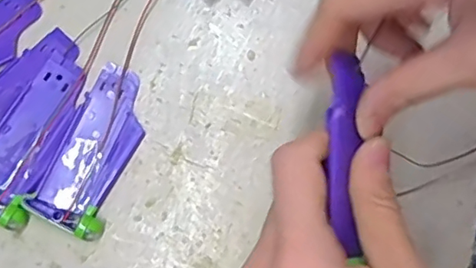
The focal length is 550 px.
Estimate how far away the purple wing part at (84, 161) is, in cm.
29.9
